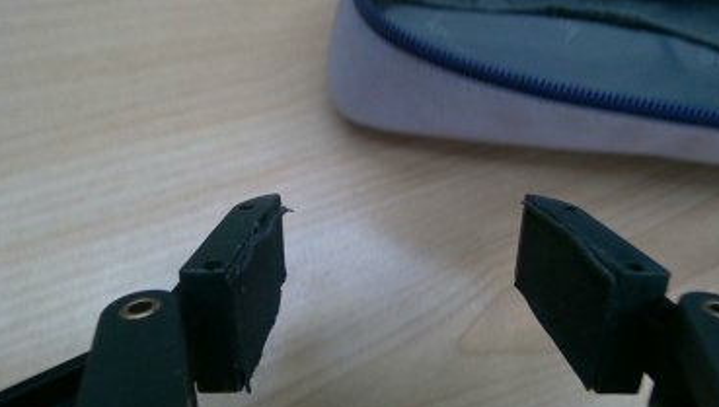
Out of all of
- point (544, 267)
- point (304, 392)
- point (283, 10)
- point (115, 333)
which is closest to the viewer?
point (115, 333)

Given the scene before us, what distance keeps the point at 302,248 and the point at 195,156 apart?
0.176 feet

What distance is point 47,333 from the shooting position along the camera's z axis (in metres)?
0.12

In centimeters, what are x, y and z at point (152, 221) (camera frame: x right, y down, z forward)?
(-6.7, 0.6, 13.6)

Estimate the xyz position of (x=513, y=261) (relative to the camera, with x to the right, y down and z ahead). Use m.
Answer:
(0.050, 0.019, 0.137)

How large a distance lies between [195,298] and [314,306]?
59 millimetres

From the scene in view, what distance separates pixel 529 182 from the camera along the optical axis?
0.15 metres

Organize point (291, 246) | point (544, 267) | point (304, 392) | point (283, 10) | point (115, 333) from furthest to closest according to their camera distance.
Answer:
point (283, 10), point (291, 246), point (304, 392), point (544, 267), point (115, 333)

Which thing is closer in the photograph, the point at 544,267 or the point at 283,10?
the point at 544,267

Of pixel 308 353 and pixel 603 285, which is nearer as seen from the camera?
pixel 603 285

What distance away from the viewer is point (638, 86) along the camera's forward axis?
7.25 inches

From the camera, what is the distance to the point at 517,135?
129mm

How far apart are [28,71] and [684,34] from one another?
0.957 feet

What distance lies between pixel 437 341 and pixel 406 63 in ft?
0.26

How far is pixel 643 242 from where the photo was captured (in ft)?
0.47

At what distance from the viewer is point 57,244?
0.426 feet

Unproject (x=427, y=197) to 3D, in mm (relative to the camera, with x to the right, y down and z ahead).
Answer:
(24, -2, 148)

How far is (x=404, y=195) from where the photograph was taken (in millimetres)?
148

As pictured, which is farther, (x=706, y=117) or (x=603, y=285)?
(x=706, y=117)

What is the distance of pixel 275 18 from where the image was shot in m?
0.20

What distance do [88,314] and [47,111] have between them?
0.09 meters

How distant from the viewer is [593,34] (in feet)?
0.66

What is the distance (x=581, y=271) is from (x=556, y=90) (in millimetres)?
58
